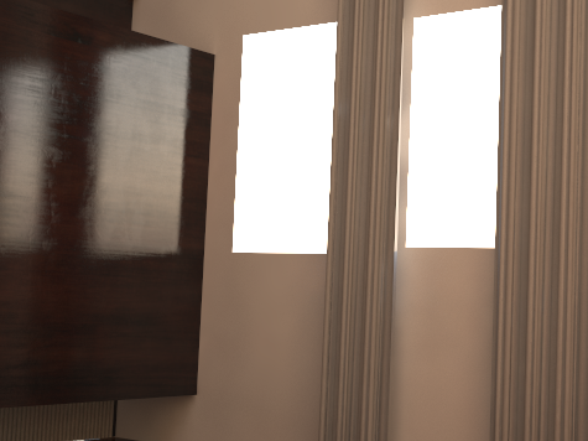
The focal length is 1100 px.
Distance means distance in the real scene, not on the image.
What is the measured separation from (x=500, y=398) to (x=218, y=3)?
2.63 m

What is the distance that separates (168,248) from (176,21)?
132 centimetres

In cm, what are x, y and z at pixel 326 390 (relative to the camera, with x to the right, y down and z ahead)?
(15, 79, 511)

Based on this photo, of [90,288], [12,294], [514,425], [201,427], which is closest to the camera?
[514,425]

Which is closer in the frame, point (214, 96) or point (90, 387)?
point (90, 387)

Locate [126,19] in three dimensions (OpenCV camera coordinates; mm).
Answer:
(-946, -1141, 6224)

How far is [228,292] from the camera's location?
5.63 meters

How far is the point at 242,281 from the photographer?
220 inches

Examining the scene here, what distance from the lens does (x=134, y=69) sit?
17.6 feet

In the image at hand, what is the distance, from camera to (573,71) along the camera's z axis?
440 cm

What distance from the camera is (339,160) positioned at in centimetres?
518

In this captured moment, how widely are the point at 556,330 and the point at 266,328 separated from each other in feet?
5.18

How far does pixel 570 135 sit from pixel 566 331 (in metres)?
0.79

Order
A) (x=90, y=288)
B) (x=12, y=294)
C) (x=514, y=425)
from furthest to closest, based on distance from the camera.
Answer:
(x=90, y=288), (x=12, y=294), (x=514, y=425)

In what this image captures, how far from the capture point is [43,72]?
4948 millimetres

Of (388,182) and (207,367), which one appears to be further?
(207,367)

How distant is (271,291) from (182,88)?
114 cm

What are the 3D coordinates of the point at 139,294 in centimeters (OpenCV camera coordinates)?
(-75, 36, 540)

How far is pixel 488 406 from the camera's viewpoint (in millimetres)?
4647

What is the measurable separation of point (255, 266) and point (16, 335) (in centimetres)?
126

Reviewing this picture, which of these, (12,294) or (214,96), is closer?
(12,294)

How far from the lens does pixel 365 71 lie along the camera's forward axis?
16.8ft

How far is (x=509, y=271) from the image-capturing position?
4517mm
